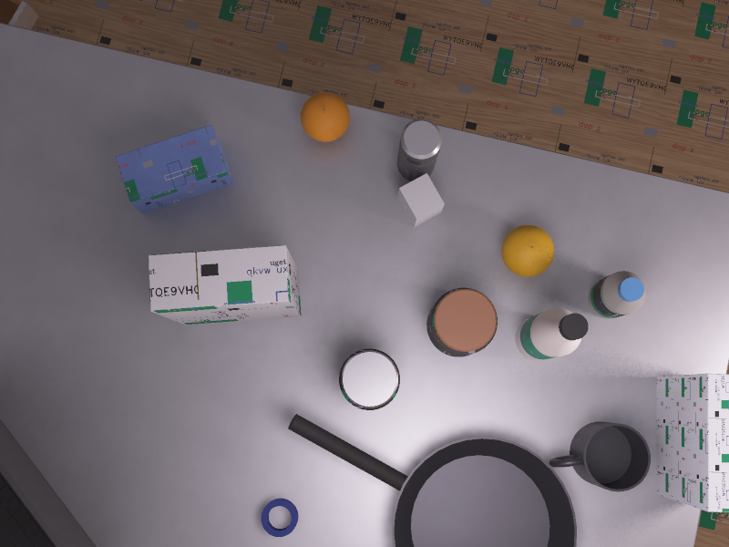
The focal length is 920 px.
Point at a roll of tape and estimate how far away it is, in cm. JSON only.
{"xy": [268, 524], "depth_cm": 121.9}
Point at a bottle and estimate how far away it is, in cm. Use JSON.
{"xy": [617, 294], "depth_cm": 117.9}
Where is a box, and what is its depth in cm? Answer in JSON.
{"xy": [174, 170], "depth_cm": 122.7}
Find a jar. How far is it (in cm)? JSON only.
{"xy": [369, 379], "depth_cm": 114.2}
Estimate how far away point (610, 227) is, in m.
1.291
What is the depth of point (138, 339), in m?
1.270
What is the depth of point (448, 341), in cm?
117.1
